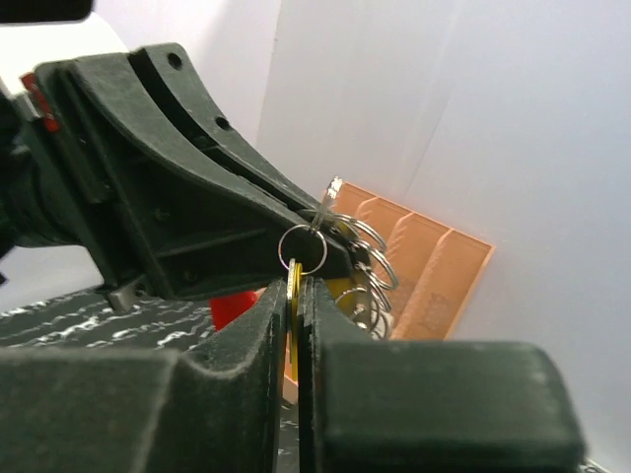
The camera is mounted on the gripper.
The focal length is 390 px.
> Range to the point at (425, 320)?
31.4in
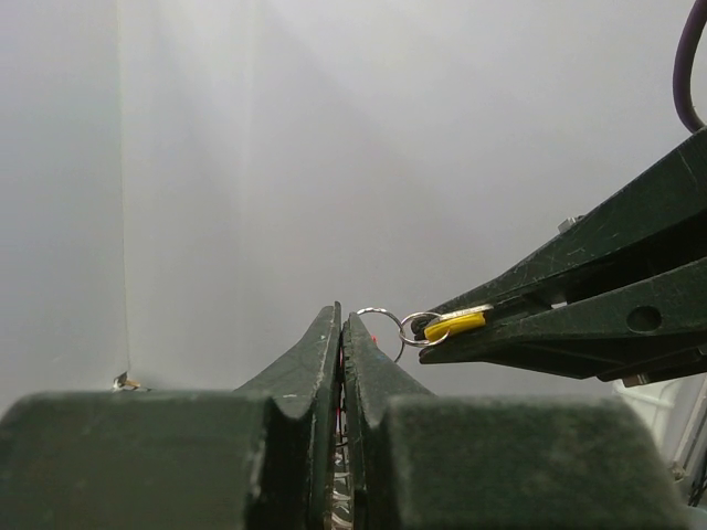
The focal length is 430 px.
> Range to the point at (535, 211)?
25.0in
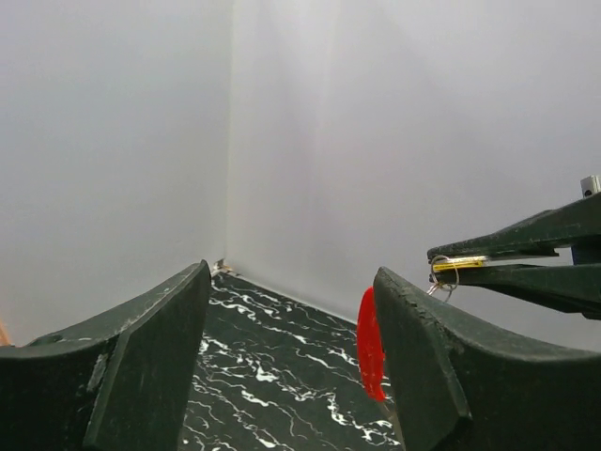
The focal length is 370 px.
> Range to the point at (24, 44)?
19.4in
